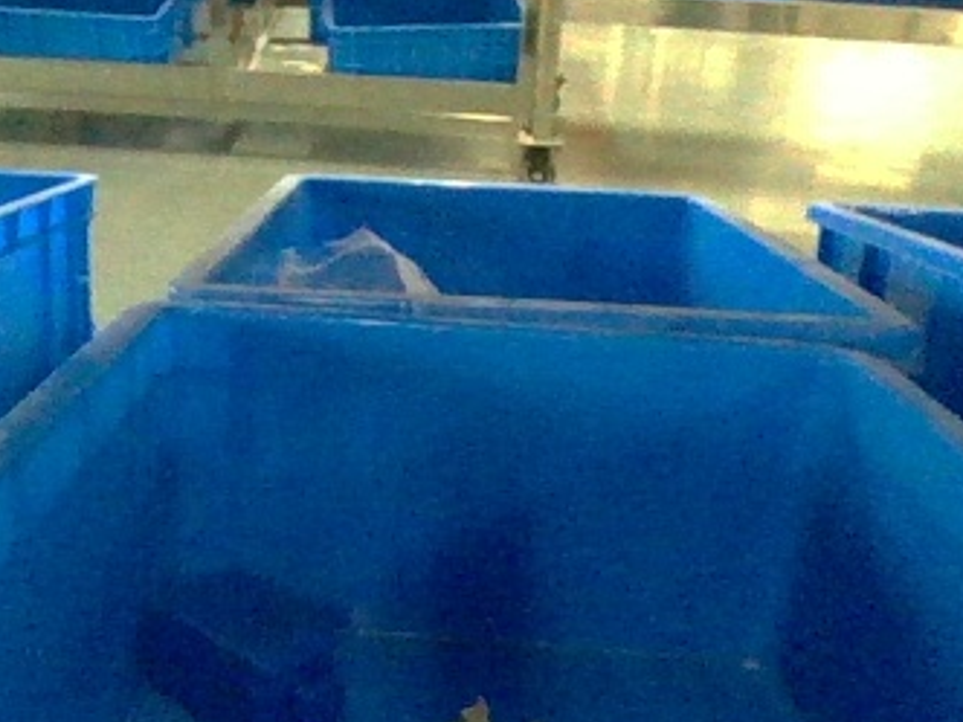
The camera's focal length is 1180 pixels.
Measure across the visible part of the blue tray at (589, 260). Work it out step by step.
Actual span ~ 34.4 cm
Edges: (232, 232), (842, 281)
Apparent span = sqrt((842 - 232)**2 + (281 - 232)**2) = 612 px
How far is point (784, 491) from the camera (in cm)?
52.2
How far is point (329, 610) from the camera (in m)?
0.560
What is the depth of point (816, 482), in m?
0.507
